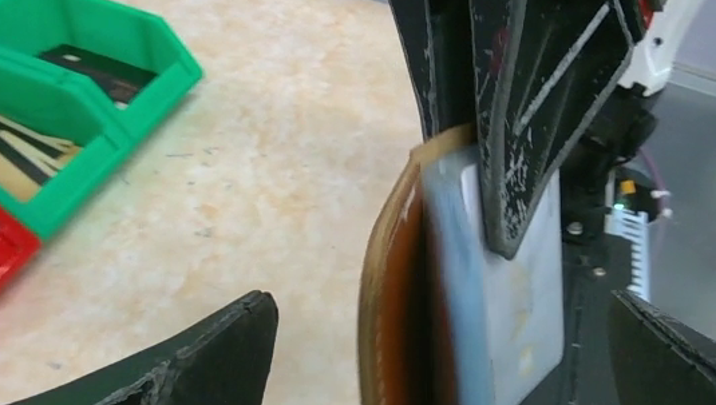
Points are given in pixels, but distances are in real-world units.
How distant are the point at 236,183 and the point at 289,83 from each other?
165mm

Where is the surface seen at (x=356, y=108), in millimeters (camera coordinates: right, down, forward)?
(1, -105, 667)

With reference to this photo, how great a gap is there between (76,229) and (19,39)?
22.1 centimetres

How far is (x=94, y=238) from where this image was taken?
52.2 cm

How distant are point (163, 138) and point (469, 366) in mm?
545

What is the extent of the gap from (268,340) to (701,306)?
52.2 cm

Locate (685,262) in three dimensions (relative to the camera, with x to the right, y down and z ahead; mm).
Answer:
(339, 62, 555)

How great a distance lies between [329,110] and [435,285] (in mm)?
559

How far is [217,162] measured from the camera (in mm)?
594

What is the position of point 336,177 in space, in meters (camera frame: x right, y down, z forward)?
(-0.019, -0.025, 0.596)

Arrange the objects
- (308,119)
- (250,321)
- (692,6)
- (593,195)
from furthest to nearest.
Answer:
(308,119)
(593,195)
(692,6)
(250,321)

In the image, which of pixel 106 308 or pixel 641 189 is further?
pixel 641 189

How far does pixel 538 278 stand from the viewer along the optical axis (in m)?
0.186

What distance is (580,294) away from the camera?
51.9 cm

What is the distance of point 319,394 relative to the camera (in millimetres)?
445

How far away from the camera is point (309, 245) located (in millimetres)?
537

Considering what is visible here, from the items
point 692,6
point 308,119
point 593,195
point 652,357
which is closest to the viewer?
point 652,357

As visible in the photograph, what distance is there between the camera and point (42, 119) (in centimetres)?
56.7

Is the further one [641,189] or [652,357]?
[641,189]

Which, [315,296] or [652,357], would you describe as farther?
[315,296]

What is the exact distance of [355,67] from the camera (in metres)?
0.716

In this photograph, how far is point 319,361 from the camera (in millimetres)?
463

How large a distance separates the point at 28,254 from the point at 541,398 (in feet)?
1.368
